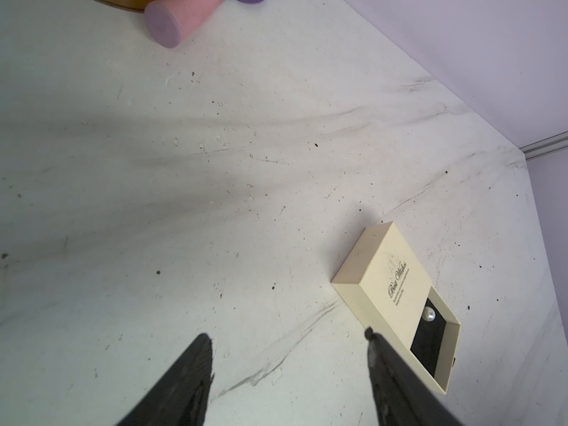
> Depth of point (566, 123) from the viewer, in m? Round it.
~0.56 metres.
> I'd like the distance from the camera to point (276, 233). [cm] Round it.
~21 centimetres.
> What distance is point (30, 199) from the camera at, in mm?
~143 millimetres.
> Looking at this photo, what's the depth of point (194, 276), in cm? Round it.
~17 centimetres.
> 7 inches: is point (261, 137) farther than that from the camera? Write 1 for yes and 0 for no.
1
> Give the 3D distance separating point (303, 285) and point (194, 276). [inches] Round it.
~4 inches.
